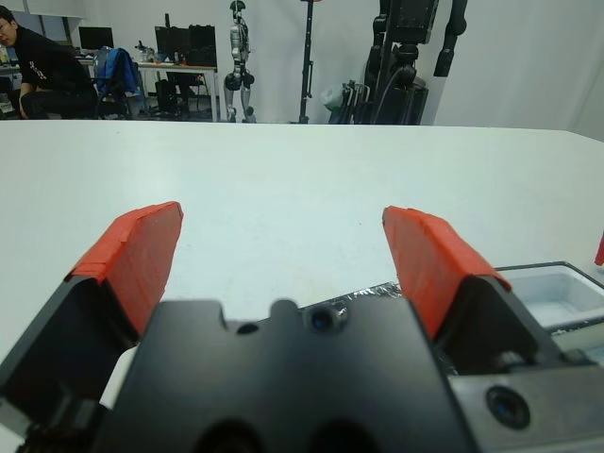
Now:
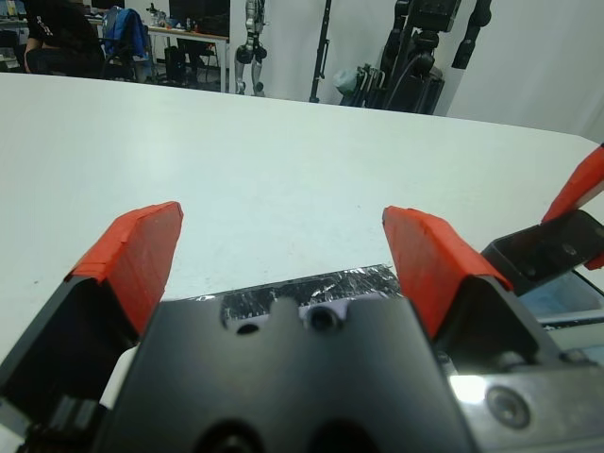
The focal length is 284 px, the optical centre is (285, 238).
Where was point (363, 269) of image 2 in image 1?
[372, 289]
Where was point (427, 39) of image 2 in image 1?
[407, 52]
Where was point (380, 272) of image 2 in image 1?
[389, 290]
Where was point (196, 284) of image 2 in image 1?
hidden
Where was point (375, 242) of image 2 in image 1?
[379, 258]
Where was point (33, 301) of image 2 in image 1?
hidden
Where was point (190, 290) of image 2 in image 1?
hidden
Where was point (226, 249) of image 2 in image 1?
[231, 279]
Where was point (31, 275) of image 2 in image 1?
hidden
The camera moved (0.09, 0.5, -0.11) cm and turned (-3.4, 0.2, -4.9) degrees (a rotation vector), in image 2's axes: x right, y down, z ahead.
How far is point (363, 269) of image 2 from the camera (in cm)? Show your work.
Same point in image 1: (372, 289)
Lens distortion: small
With the camera's turn undone = (372, 289) rotated by (3.4, -0.2, 4.9) degrees = (366, 279)
Parallax in y = 279 - 269 = 10 px
Pixels from centre = 279 - 238 = 41 px
Depth = (focal length * move down - pixels from centre * move ahead) / parallax = (284 * 0.5 - 41 * (-0.11)) / 10 = (142 - (-4.51)) / 10 = 146.51 / 10 = 14.7 cm
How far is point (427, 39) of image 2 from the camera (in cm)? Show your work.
Same point in image 1: (407, 52)
Lens distortion: small
With the camera's turn undone = (407, 52) rotated by (3.4, -0.2, 4.9) degrees = (428, 39)
Parallax in x = 428 - 427 = 1 px, too small to triangulate
Depth: about 160.6 cm
